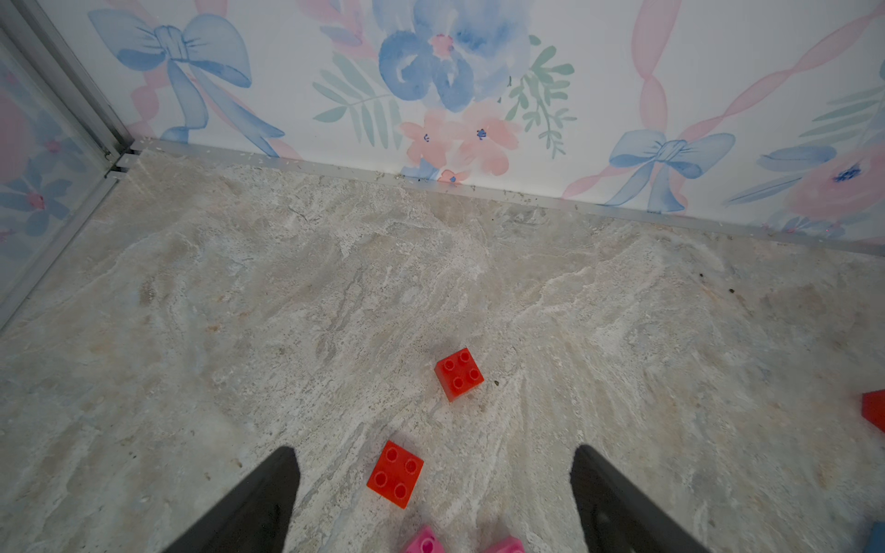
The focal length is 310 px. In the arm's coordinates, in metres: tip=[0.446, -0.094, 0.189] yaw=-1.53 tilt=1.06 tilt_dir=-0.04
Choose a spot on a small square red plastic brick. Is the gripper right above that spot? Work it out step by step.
Small square red plastic brick: pixel (398, 469)
Spot straight below the gripper: (405, 481)
Offset right in the picture ≈ -0.006 m
Offset up in the picture ≈ 0.007 m
Picture right, in the arm's axes = (cos(yaw), sin(yaw)) = (cos(-1.53), sin(-1.53)) = (0.041, -0.999)
Picture up, in the arm's axes = (-sin(yaw), cos(yaw)) = (0.999, 0.041)
Move = offset right · picture right + offset up · picture up = -0.006 · (0.041, -0.999) + 0.007 · (0.999, 0.041) = (0.007, 0.006) m
New position = tip + move = (0.446, -0.094) + (0.007, 0.006) = (0.453, -0.088) m
Length of the move = √(0.007² + 0.006²) = 0.009 m
Lined up (within 0.02 m)? 0.009 < 0.02, so yes
